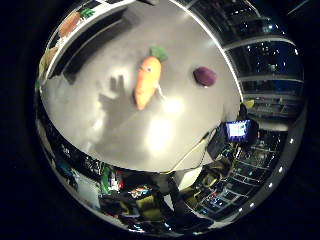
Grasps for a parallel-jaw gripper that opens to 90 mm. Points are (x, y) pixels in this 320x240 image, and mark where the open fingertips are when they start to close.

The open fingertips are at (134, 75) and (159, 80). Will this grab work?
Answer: Yes

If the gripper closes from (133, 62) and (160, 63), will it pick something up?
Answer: No

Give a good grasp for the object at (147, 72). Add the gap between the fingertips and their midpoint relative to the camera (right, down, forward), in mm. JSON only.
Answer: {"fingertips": [[131, 86], [160, 81]], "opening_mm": 89, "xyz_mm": [-68, -48, 215]}

